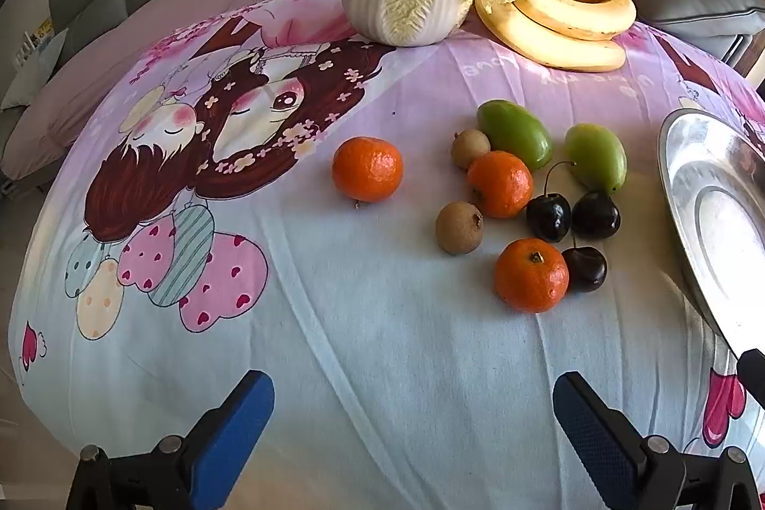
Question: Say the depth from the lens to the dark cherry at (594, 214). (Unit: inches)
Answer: 6.5

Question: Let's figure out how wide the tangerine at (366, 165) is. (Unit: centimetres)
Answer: 3.8

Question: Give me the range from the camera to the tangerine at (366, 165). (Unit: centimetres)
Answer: 16.2

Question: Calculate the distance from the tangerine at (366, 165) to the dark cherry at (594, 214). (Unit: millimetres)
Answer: 129

